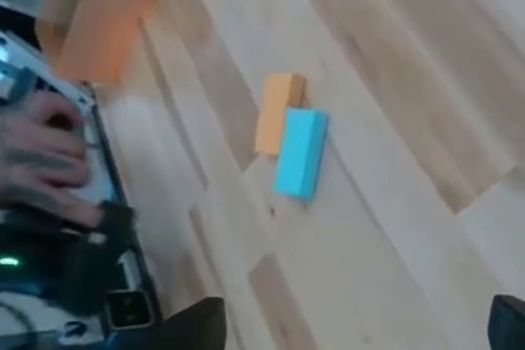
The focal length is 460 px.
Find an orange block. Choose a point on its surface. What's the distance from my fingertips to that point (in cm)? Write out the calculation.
Where the fingertips would meet: at (360, 318), depth ≈ 10.9 cm
Orange block: at (284, 87), depth ≈ 34.2 cm
Forward = object depth - fingertip depth = 34.2 - 10.9 = 23.3 cm
Right of the fingertips ≈ -3.4 cm
Down from the fingertips ≈ -13.0 cm
Total distance = sqrt(forward^2 + right^2 + down^2) = sqrt(23.3^2 + (-3.4)^2 + (-13.0)^2) = 26.9 cm
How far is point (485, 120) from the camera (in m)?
0.251
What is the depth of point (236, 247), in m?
0.400
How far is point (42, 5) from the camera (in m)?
0.581
